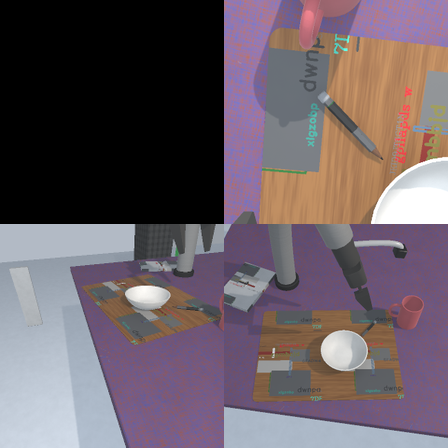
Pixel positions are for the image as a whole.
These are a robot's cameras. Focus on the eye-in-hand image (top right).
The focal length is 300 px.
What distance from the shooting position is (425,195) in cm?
31.5

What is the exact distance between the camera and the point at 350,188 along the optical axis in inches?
12.49

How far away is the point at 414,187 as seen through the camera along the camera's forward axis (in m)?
0.313

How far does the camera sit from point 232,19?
0.299m

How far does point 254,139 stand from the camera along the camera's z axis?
0.312 m

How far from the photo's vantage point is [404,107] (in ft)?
1.010

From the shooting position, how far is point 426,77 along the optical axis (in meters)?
0.305

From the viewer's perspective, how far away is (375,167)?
31.5cm

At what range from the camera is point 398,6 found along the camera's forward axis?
298mm
